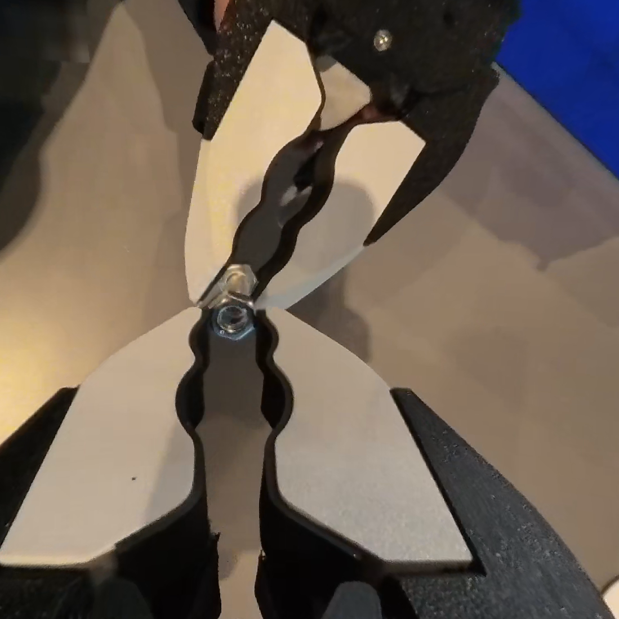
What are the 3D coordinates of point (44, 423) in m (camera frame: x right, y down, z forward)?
(-0.050, 0.021, 0.076)

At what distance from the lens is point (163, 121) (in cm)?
24.0

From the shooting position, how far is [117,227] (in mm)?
229

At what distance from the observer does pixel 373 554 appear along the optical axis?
0.204ft

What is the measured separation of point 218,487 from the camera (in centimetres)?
24.1

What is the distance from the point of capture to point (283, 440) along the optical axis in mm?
80

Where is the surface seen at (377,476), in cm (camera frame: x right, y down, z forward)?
(1.0, 2.8, 7.5)

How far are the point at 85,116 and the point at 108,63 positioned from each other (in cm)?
3.0

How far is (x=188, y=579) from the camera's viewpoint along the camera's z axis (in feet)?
0.76

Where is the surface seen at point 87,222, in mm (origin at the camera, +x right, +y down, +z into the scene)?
(-117, -44, 223)

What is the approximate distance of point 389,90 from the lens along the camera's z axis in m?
0.17

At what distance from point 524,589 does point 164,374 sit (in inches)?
2.77

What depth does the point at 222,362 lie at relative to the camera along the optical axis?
0.806 ft

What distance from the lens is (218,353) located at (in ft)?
0.80
